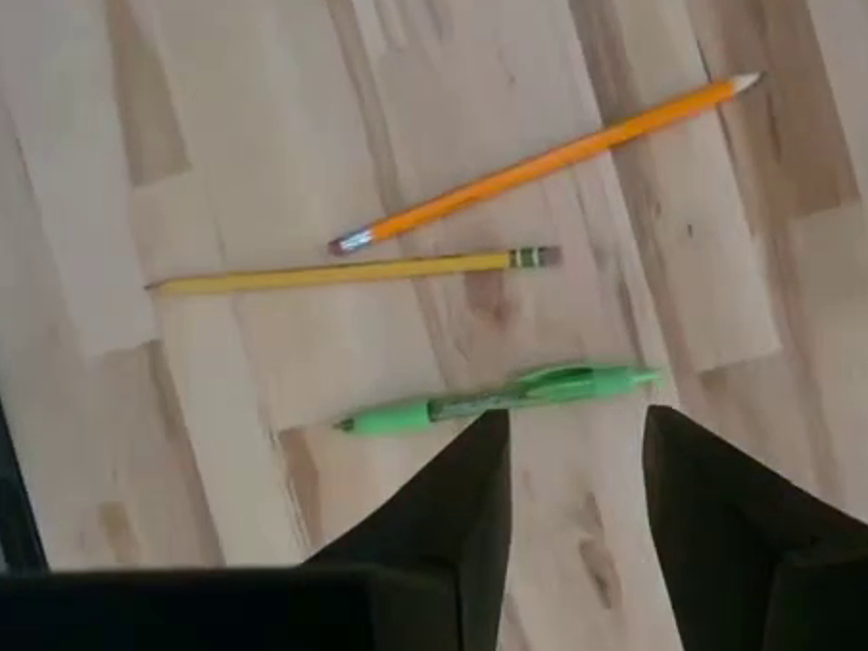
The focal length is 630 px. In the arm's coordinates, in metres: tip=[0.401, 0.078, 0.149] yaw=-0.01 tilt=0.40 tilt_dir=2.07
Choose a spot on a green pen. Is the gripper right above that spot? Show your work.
Green pen: pixel (565, 383)
Where the gripper would land: (615, 366)
Offset right in the picture ≈ -0.020 m
Offset up in the picture ≈ -0.007 m
Picture right, in the arm's axes = (cos(yaw), sin(yaw)) = (cos(-0.01), sin(-0.01)) = (1.000, -0.010)
Picture up, in the arm's axes = (-sin(yaw), cos(yaw)) = (0.010, 1.000)
Move = offset right · picture right + offset up · picture up = -0.020 · (1.000, -0.010) + (-0.007) · (0.010, 1.000) = (-0.020, -0.007) m
Goal = tip + move = (0.401, 0.078) + (-0.020, -0.007) = (0.381, 0.071) m
Distance to move = √((-0.020)² + (-0.007)²) = 0.021 m
Lined up (within 0.02 m)? 0.021 ≥ 0.02, so no
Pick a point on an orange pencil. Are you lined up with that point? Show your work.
Orange pencil: pixel (719, 93)
Where the gripper would land: (615, 366)
Offset right in the picture ≈ 0.040 m
Offset up in the picture ≈ 0.107 m
Picture right, in the arm's axes = (cos(yaw), sin(yaw)) = (cos(-0.01), sin(-0.01)) = (1.000, -0.010)
Picture up, in the arm's axes = (-sin(yaw), cos(yaw)) = (0.010, 1.000)
Move = offset right · picture right + offset up · picture up = 0.040 · (1.000, -0.010) + 0.107 · (0.010, 1.000) = (0.041, 0.107) m
Goal = tip + move = (0.401, 0.078) + (0.041, 0.107) = (0.442, 0.185) m
Distance to move = √(0.041² + 0.107²) = 0.115 m
Lined up (within 0.02 m)? 0.115 ≥ 0.02, so no
